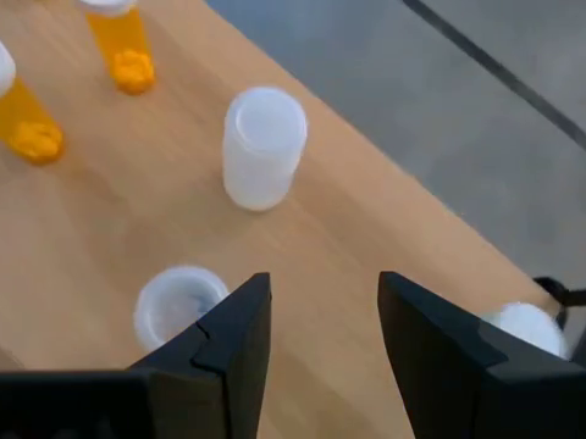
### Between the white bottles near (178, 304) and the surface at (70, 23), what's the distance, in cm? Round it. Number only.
19

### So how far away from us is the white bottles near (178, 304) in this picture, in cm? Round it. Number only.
13

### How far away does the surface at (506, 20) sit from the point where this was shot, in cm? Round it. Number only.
173

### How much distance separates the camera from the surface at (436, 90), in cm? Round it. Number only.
153

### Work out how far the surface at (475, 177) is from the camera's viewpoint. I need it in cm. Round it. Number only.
144

